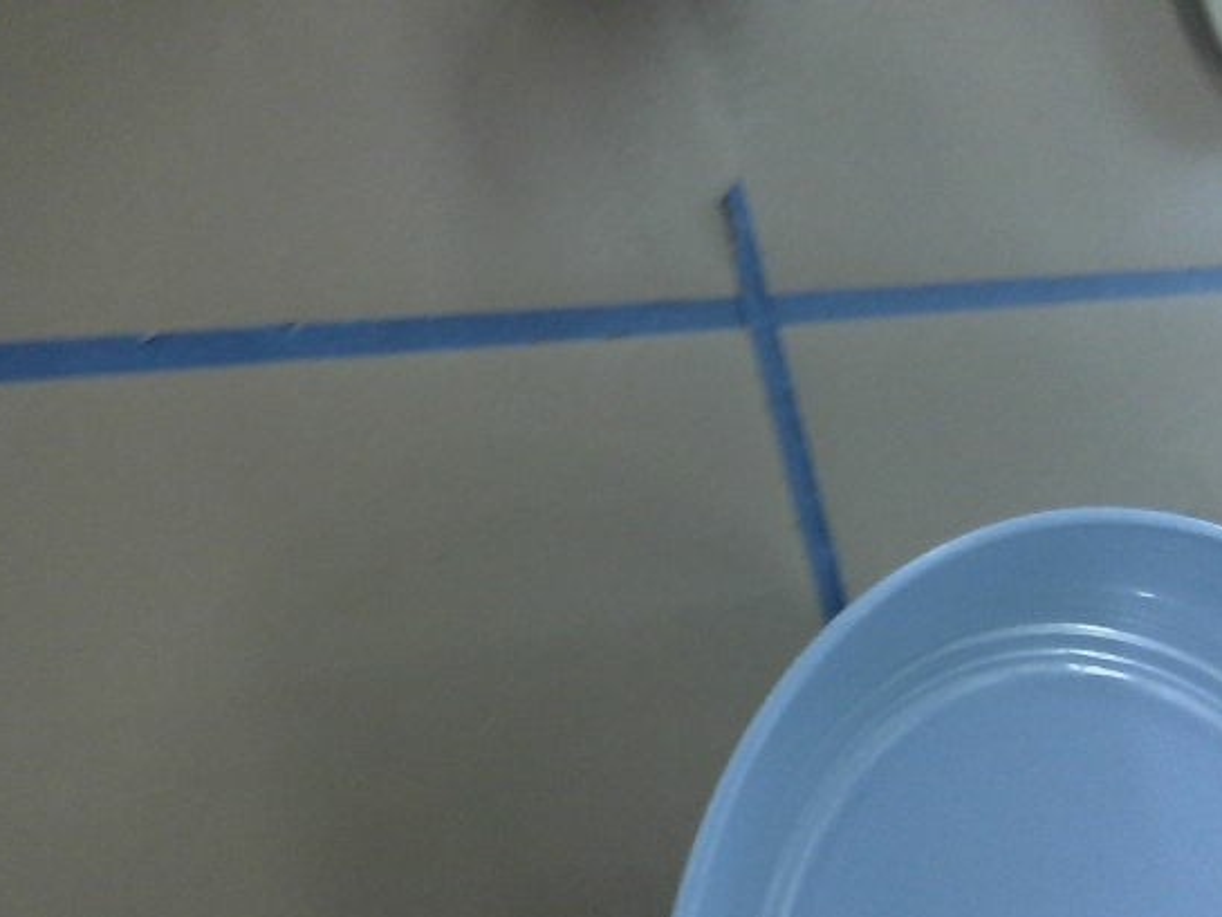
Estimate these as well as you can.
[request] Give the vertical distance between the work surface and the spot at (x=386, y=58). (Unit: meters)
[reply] 0.000 m
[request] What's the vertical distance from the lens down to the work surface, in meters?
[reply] 0.246 m
